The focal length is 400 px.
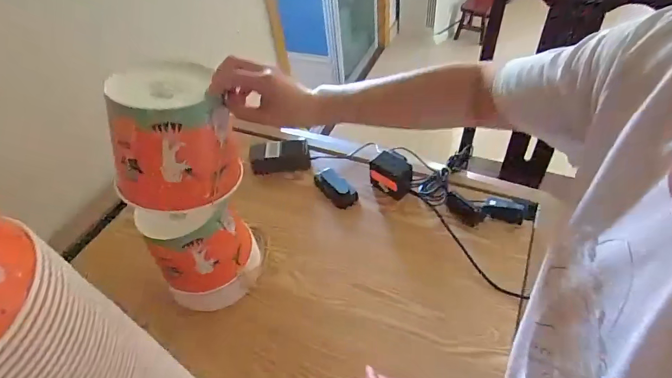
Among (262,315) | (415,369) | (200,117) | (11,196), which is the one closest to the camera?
(200,117)

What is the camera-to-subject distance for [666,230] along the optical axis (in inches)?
9.84

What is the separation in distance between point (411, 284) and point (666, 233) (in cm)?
45.5

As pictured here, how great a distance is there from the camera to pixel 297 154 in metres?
0.912

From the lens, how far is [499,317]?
24.62 inches

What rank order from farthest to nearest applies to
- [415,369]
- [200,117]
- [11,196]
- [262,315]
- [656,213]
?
[11,196], [262,315], [415,369], [200,117], [656,213]

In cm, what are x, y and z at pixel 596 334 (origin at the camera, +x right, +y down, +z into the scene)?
(19.1, 10.7, 29.0)

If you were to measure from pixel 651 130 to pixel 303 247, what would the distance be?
1.873ft

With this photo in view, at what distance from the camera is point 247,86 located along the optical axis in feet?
1.481

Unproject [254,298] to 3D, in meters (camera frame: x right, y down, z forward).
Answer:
(-0.137, 0.184, 0.666)

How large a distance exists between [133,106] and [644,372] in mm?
481

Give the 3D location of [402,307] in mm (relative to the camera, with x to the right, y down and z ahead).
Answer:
(110, 195, 650)

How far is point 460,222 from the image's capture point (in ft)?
2.486

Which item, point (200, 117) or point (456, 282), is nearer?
point (200, 117)

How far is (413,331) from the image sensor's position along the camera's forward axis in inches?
24.54

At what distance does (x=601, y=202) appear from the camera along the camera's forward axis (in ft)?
1.034

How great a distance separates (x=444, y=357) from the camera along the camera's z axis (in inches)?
23.40

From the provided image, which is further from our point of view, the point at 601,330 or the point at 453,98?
the point at 453,98

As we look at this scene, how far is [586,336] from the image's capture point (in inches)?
11.84

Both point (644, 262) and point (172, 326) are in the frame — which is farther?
point (172, 326)

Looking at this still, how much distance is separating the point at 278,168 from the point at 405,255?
1.148ft

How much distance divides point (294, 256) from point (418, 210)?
0.259 metres

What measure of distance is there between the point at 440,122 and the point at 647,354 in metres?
0.321
